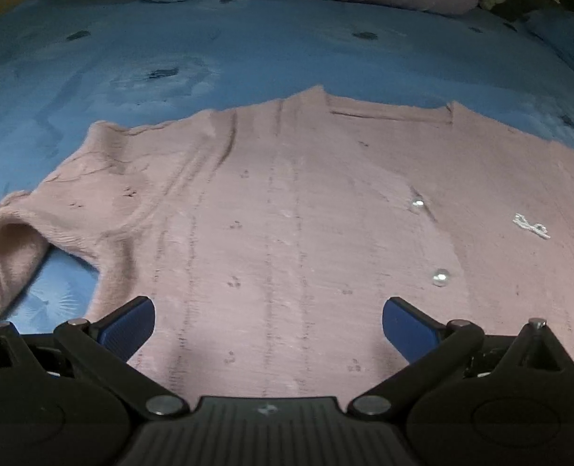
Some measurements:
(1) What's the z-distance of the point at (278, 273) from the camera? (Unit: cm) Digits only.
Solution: 22.1
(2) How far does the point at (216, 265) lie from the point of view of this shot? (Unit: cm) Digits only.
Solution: 22.6
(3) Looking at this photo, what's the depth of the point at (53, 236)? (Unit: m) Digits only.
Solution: 0.194
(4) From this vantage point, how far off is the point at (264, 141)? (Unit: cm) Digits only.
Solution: 30.9
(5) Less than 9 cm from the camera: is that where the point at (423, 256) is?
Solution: Nope.
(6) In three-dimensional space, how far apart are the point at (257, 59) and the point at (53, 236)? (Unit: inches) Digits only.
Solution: 14.4
